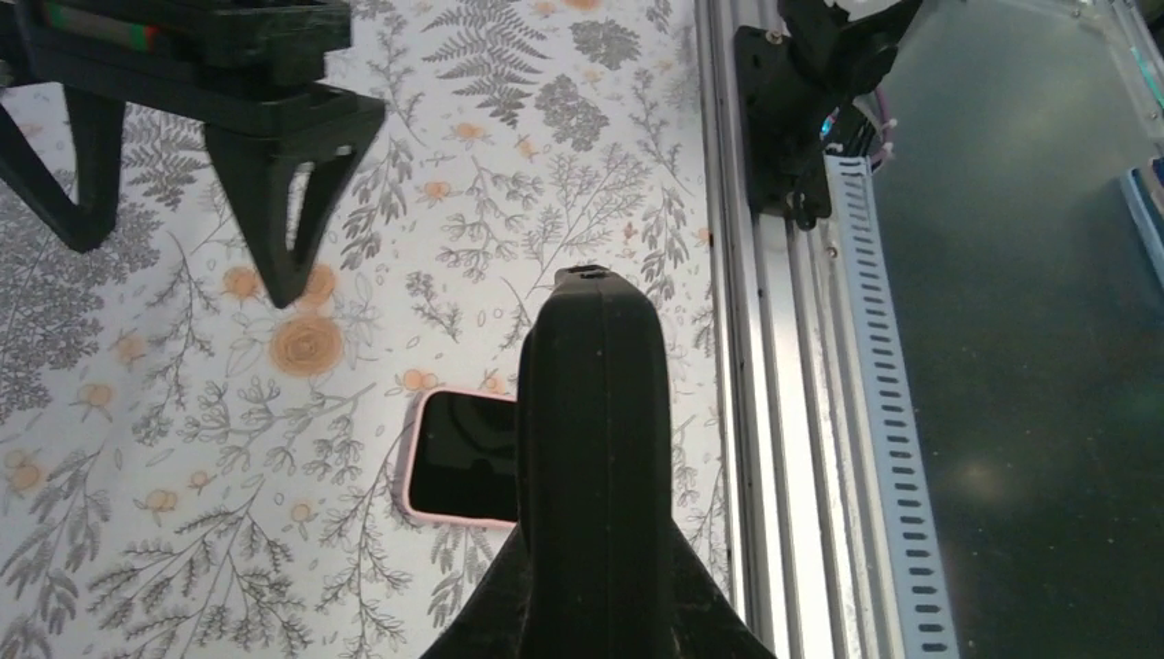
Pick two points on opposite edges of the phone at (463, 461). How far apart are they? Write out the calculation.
Real size ≈ 7.5 cm
Edges: (458, 522), (470, 390)
Size in pixels = sqrt((470 - 458)^2 + (522 - 390)^2) = 133 px
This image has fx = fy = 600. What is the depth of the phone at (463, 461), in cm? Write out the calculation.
Distance from the camera = focal length * real size / size in pixels = 600 * 7.5 / 133 = 33.8 cm
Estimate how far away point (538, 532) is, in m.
0.066
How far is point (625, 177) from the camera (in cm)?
45.6
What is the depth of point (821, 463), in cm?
40.3
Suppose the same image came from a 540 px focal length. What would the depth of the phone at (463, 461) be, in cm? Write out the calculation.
Distance from the camera = focal length * real size / size in pixels = 540 * 7.5 / 133 = 30.5 cm
